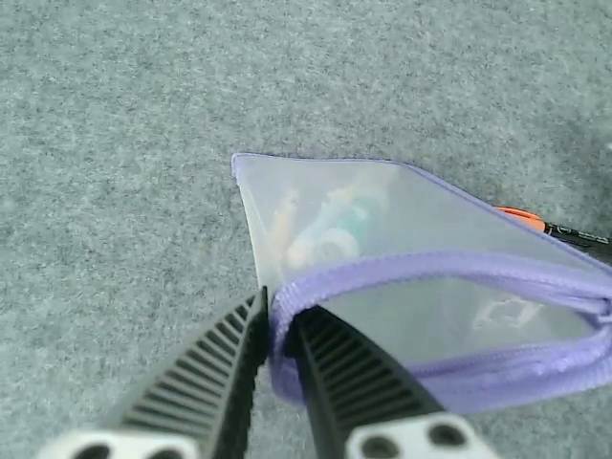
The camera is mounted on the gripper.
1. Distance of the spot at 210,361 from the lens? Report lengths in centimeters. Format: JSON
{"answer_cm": 9.8}
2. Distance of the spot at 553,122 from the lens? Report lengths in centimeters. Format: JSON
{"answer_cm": 35.0}
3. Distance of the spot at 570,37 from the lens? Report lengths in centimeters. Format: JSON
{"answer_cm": 37.0}
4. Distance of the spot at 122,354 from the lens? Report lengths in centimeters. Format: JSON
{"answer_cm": 27.4}
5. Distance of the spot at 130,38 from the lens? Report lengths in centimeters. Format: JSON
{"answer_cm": 32.1}
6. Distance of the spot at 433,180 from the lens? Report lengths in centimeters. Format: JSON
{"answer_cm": 32.4}
